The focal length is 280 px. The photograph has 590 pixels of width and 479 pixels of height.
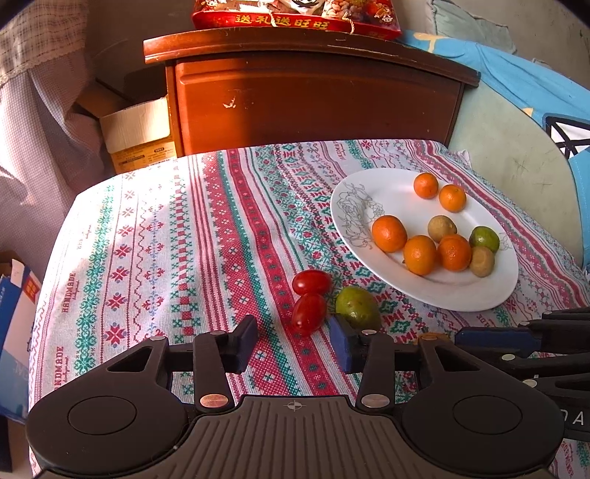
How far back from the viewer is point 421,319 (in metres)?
0.181

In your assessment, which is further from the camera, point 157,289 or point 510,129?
point 510,129

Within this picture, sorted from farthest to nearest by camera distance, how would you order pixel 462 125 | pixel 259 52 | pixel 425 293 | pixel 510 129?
pixel 462 125, pixel 510 129, pixel 259 52, pixel 425 293

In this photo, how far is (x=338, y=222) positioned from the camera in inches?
8.95

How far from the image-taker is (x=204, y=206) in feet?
0.841

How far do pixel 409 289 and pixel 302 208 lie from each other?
0.405 feet

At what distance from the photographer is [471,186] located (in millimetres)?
330

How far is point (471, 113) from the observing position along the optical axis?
1.178 ft

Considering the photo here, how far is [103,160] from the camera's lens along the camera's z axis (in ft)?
1.254

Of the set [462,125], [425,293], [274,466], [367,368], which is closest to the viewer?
[274,466]

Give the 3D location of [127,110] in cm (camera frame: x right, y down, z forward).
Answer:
(-27.6, -23.6, 34.1)

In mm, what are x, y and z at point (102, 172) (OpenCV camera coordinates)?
(-350, -149, 391)

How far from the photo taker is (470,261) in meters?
0.203

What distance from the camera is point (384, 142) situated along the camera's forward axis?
368 millimetres

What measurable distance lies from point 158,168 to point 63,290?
17.2 cm

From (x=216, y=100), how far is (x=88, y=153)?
257 millimetres

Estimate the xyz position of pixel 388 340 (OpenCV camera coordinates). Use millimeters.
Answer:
(35, 32, 96)

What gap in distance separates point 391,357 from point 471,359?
27 millimetres

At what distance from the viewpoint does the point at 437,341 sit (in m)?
0.089

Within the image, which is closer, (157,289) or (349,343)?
(349,343)

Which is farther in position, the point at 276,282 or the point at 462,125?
the point at 462,125

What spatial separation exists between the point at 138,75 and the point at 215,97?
46.0cm

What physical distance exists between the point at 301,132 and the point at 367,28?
308 mm
